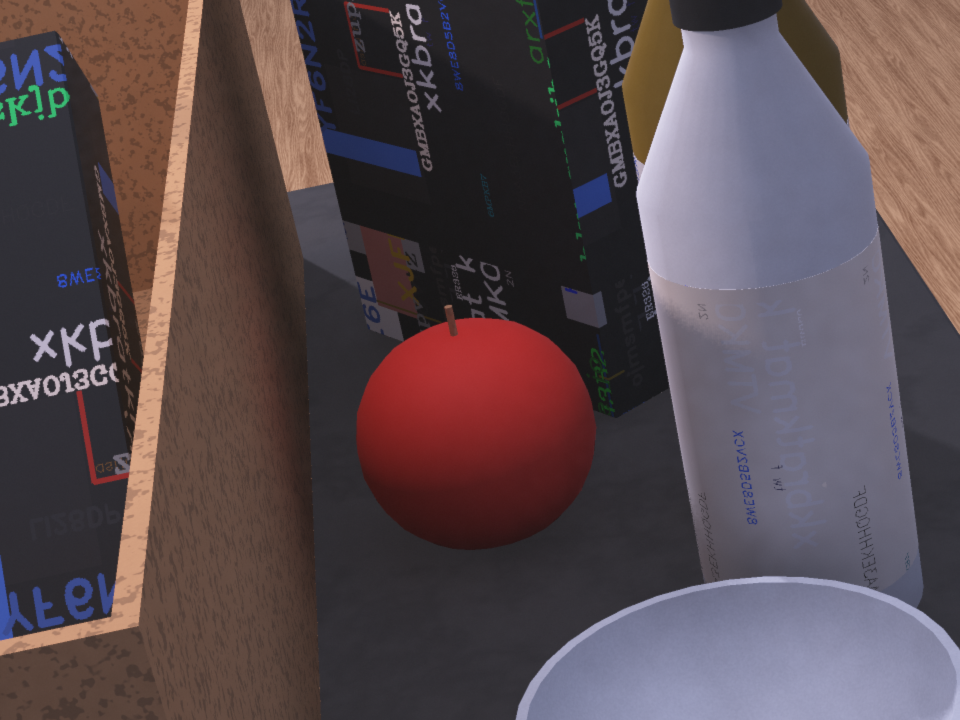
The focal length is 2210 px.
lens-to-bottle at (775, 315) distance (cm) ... 60.2
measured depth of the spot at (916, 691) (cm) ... 58.9
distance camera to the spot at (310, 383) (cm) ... 88.9
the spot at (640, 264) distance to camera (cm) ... 79.9
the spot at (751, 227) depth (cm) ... 59.2
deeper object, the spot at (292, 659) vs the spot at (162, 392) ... spot at (292, 659)
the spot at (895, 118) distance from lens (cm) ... 320.3
